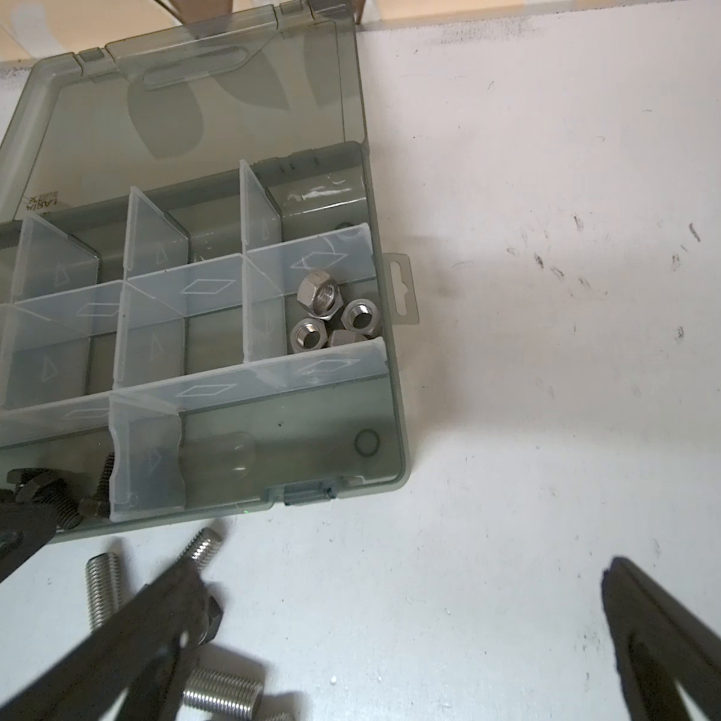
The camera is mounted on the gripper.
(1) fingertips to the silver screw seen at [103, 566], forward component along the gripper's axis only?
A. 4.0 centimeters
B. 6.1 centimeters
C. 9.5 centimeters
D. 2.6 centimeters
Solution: C
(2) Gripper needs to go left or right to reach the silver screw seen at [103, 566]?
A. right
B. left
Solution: B
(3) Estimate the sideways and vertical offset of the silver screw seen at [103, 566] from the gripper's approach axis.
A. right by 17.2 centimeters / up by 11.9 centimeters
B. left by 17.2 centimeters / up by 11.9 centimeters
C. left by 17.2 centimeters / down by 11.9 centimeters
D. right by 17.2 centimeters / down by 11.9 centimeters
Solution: C
